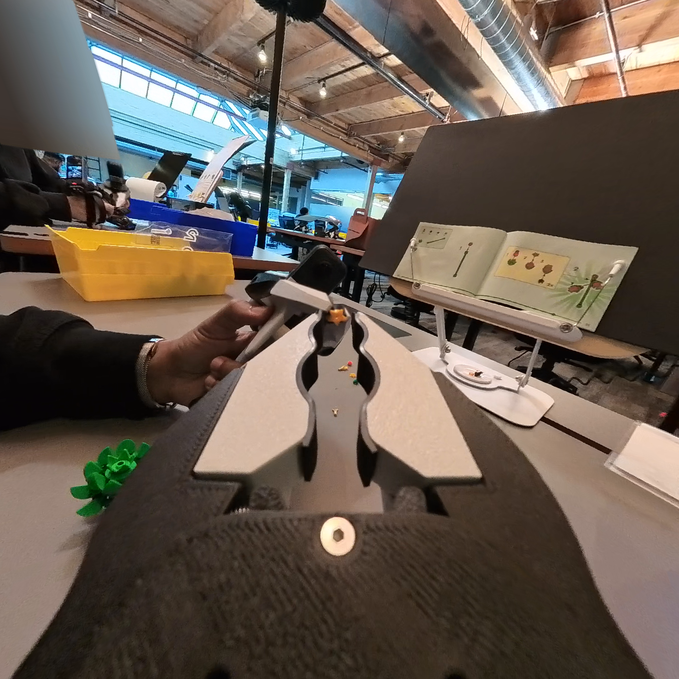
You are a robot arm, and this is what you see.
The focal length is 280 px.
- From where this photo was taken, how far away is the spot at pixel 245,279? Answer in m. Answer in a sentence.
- The distance between the lens and the spot at pixel 245,279 is 0.96 m.
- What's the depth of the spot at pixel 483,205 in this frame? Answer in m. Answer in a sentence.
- In camera coordinates, the spot at pixel 483,205 has a depth of 0.42 m.
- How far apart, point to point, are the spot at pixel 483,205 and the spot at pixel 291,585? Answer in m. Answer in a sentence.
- The segment joining the spot at pixel 483,205 and the spot at pixel 291,585 has a length of 0.49 m.
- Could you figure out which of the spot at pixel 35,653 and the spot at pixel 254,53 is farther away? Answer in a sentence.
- Between the spot at pixel 35,653 and the spot at pixel 254,53, the more distant from the lens is the spot at pixel 254,53.
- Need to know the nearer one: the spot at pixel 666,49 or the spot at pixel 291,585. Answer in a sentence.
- Between the spot at pixel 666,49 and the spot at pixel 291,585, the lens is nearest to the spot at pixel 291,585.
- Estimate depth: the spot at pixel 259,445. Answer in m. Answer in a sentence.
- The camera is separated from the spot at pixel 259,445 by 0.07 m.
